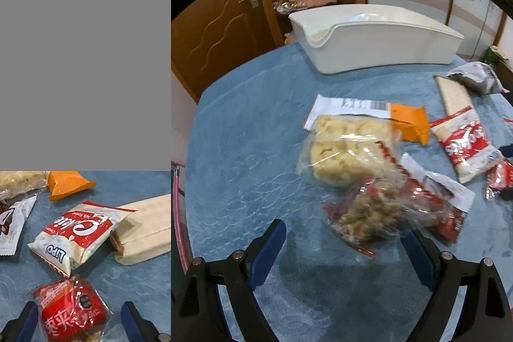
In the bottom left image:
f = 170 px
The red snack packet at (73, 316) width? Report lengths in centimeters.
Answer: 4.3 centimeters
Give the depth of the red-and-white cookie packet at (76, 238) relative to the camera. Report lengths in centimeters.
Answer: 11.7 centimeters
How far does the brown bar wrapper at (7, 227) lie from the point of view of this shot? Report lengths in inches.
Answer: 6.1 inches
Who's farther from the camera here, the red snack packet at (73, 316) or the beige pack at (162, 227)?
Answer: the beige pack
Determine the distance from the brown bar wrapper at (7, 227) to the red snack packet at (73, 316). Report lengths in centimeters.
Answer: 11.0 centimeters
